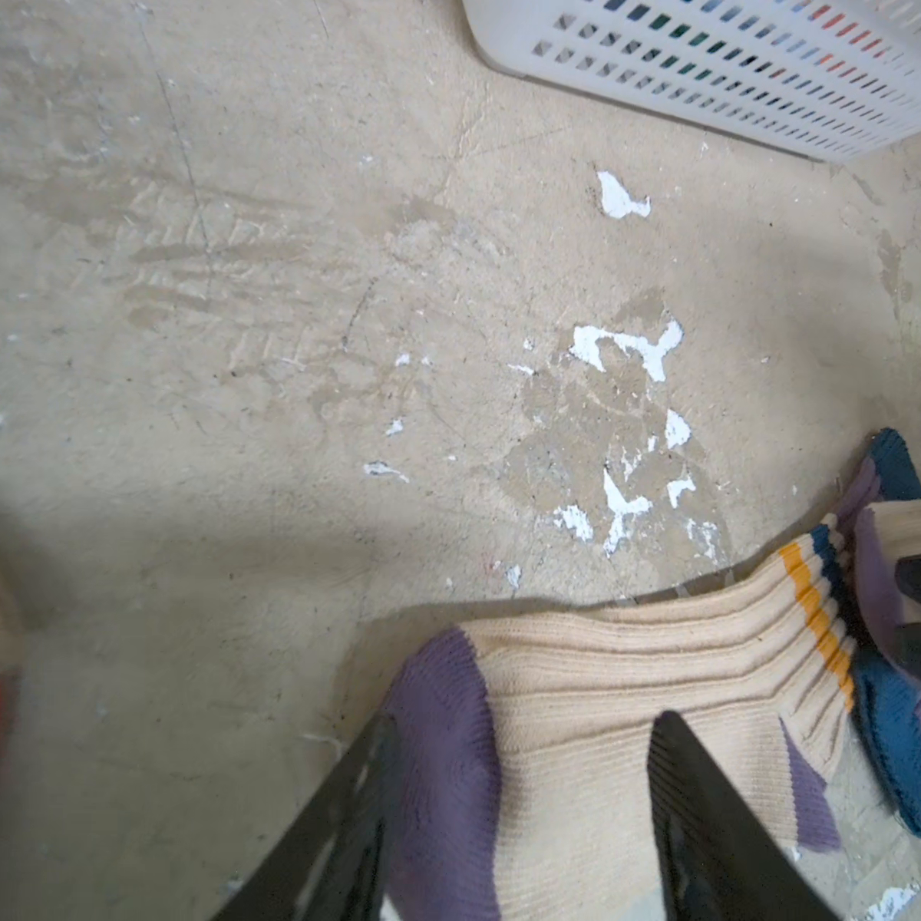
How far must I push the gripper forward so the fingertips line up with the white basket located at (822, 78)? 8.2 in
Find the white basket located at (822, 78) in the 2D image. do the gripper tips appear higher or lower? lower
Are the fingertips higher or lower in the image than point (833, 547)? lower
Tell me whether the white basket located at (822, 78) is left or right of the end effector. right
